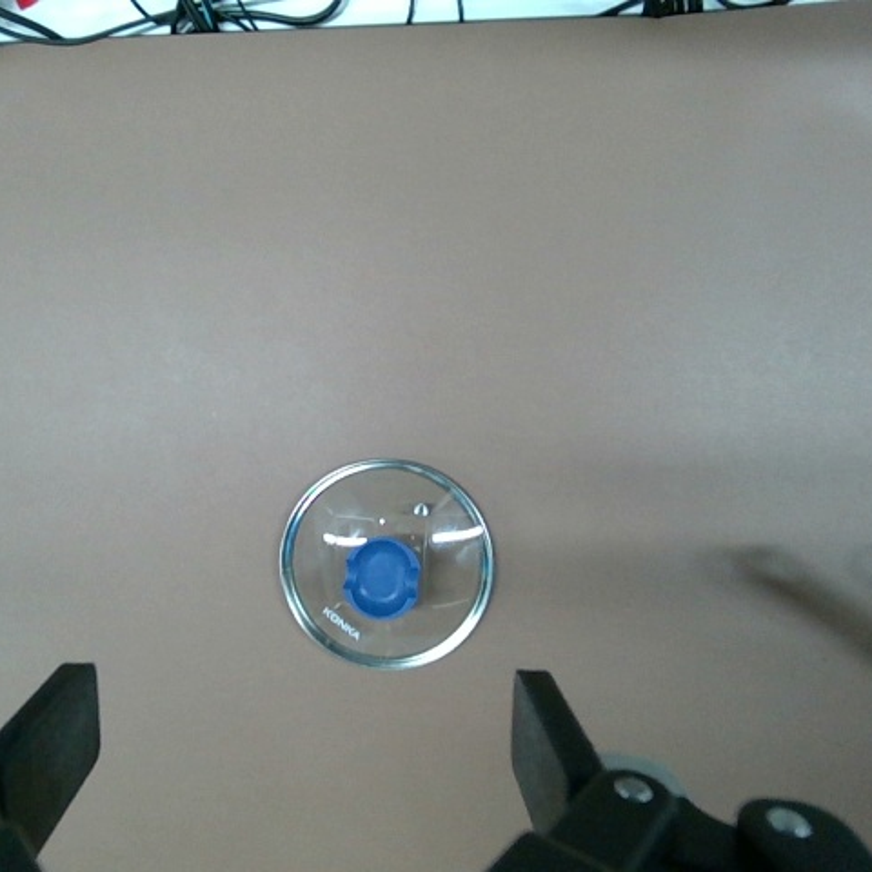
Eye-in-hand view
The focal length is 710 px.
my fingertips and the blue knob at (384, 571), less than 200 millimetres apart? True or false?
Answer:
False
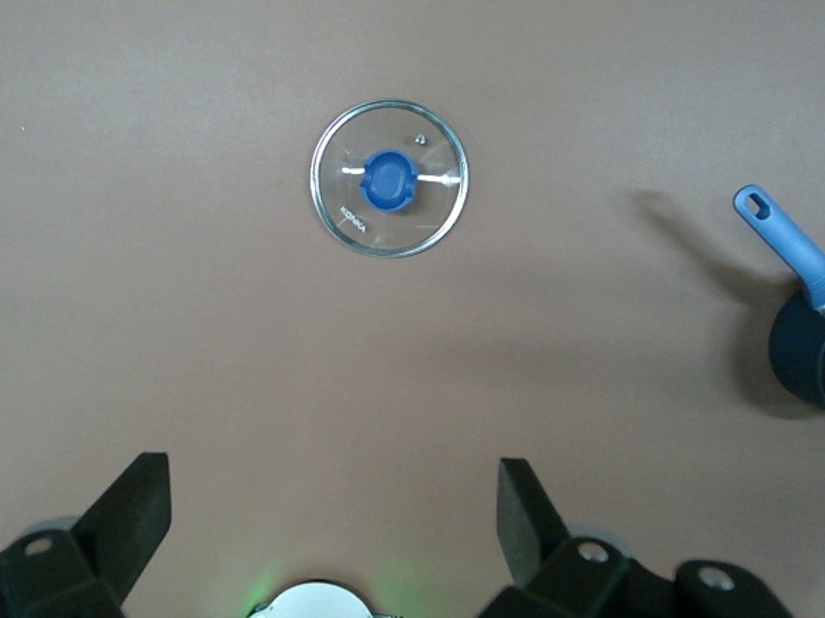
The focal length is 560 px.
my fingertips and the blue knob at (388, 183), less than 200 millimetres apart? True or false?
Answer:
False
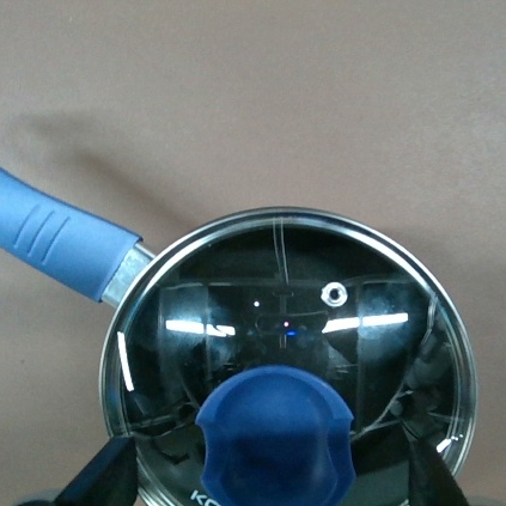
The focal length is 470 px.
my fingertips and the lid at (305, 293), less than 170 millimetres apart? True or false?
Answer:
True
